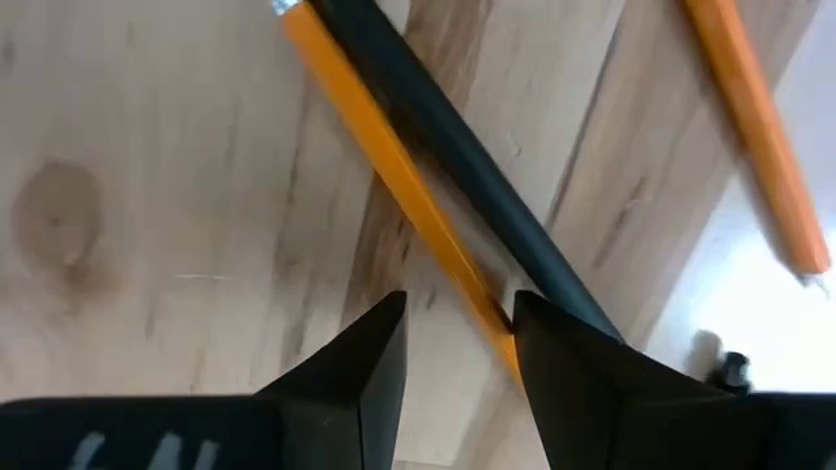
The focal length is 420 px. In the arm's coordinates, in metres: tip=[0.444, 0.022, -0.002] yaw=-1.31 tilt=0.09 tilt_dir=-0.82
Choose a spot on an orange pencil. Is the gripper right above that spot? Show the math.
Orange pencil: pixel (391, 183)
Spot straight below the gripper: (465, 307)
Error right in the image: about -0.018 m
Error up in the image: about 0.033 m
Image right, in the arm's axes = (cos(yaw), sin(yaw)) = (cos(-1.31), sin(-1.31)) = (0.258, -0.966)
Image up, in the arm's axes = (-sin(yaw), cos(yaw)) = (0.966, 0.258)
Move = error right * image right + error up * image up = -0.018 * (0.258, -0.966) + 0.033 * (0.966, 0.258) = (0.027, 0.026) m
New position = tip + move = (0.444, 0.022) + (0.027, 0.026) = (0.471, 0.048) m
Length of the move = sqrt(0.027^2 + 0.026^2) = 0.037 m
Lined up (within 0.02 m)? 0.037 >= 0.02, so no
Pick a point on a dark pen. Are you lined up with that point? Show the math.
Dark pen: pixel (456, 144)
Spot straight below the gripper: (465, 307)
Error right in the image: about -0.003 m
Error up in the image: about 0.041 m
Image right, in the arm's axes = (cos(yaw), sin(yaw)) = (cos(-1.31), sin(-1.31)) = (0.258, -0.966)
Image up, in the arm's axes = (-sin(yaw), cos(yaw)) = (0.966, 0.258)
Move = error right * image right + error up * image up = -0.003 * (0.258, -0.966) + 0.041 * (0.966, 0.258) = (0.039, 0.013) m
New position = tip + move = (0.444, 0.022) + (0.039, 0.013) = (0.483, 0.035) m
Length of the move = sqrt(0.039^2 + 0.013^2) = 0.041 m
Lined up (within 0.02 m)? 0.041 >= 0.02, so no
